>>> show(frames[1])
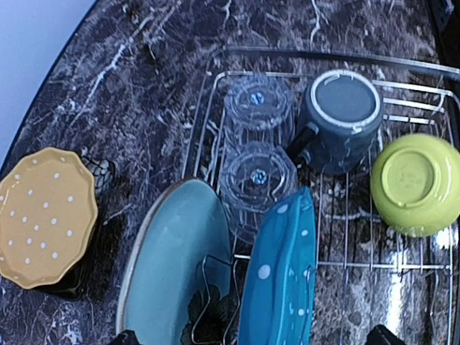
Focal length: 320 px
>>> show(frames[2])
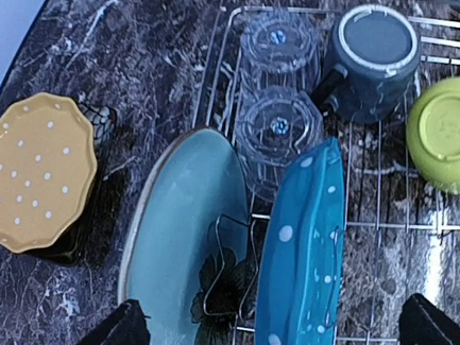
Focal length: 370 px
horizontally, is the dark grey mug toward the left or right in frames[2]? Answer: right
